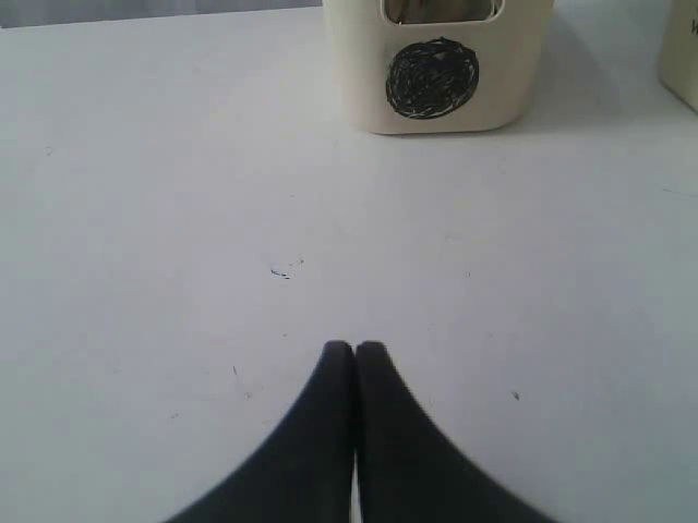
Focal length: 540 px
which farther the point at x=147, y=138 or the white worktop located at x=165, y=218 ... the point at x=147, y=138
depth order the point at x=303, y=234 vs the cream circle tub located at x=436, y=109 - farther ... the cream circle tub located at x=436, y=109
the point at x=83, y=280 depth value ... 30.8 centimetres
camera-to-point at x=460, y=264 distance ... 30.3 centimetres
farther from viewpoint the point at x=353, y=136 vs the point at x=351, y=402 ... the point at x=353, y=136
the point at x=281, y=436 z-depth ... 7.9 centimetres
